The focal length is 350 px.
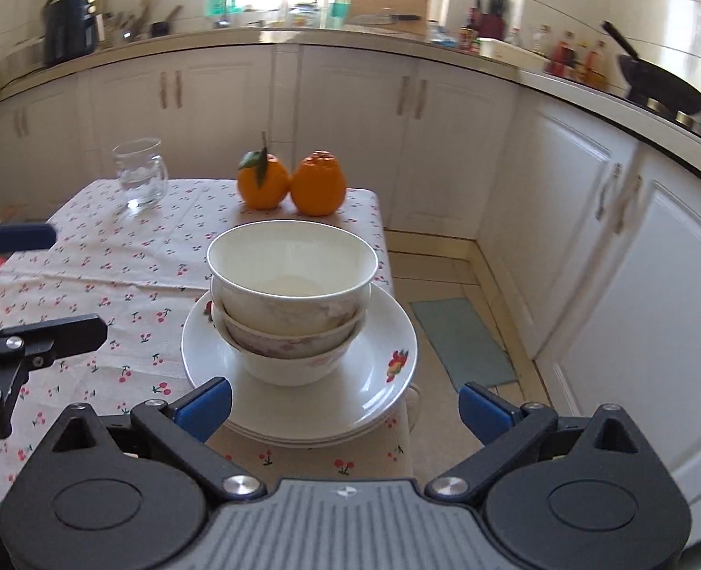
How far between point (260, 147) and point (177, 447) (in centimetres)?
124.9

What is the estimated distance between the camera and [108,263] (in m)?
0.369

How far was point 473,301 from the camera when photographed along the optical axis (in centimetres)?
126.4

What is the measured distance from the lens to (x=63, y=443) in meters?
0.054

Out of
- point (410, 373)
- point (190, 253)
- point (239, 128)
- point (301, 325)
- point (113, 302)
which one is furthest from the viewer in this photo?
point (239, 128)

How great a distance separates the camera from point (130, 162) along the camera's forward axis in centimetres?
42.5

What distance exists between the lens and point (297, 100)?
1063mm

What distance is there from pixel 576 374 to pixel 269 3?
180.1 cm

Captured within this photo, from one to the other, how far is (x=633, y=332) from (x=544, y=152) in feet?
1.971

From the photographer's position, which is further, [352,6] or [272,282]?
[352,6]

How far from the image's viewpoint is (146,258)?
38.4 centimetres

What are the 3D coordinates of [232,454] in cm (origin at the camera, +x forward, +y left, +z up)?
(22.1, 8.4, -11.9)

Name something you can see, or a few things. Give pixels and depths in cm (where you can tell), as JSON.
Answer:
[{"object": "glass mug", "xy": [137, 174]}, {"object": "cherry-print tablecloth", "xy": [97, 279], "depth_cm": 34.3}]

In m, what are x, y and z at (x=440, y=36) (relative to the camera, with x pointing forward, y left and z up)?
(1.221, -0.387, 1.078)

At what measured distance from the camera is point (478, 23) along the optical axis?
115.3 centimetres

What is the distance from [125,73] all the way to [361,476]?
4.633 ft

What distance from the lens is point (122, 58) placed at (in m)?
0.857

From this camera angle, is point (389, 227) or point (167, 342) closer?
point (167, 342)
